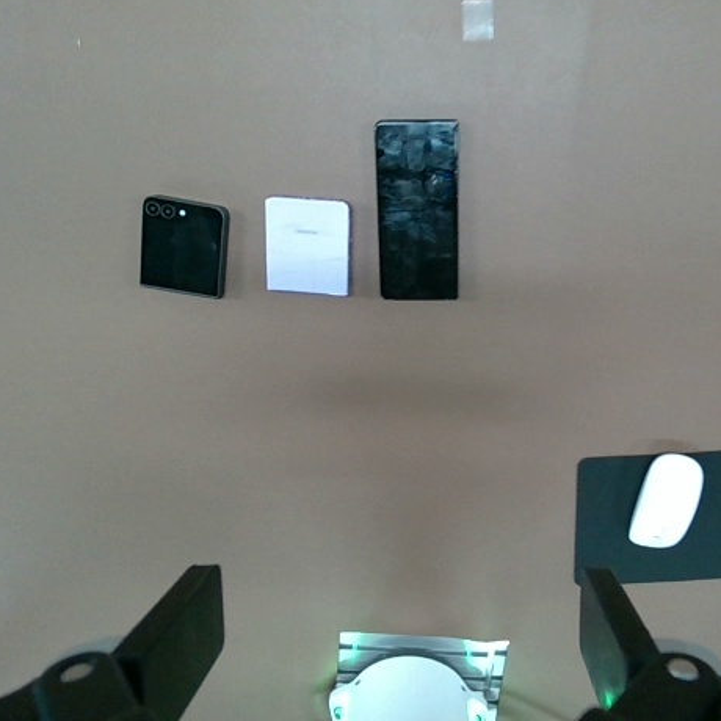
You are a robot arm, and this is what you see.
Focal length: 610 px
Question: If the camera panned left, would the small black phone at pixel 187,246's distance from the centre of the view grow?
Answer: No

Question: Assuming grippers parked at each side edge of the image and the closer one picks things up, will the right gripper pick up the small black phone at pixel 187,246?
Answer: No

